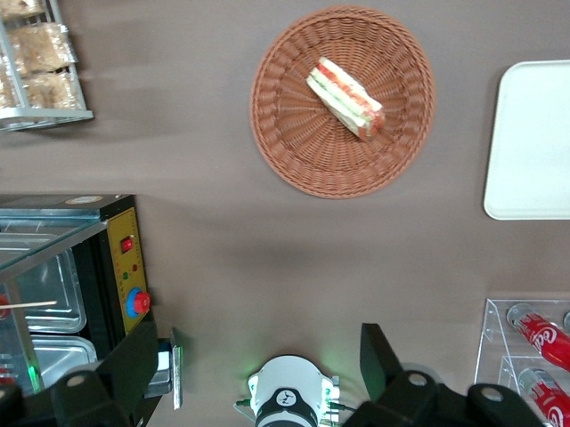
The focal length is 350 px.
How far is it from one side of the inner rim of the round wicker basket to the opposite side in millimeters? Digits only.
279
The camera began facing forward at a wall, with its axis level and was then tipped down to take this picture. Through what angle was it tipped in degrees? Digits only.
74
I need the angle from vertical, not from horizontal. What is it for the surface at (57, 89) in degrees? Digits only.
69
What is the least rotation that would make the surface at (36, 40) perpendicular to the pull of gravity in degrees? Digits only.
14
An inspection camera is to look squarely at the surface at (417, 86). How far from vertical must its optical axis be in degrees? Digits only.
54
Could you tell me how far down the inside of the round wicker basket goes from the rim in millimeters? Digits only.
46
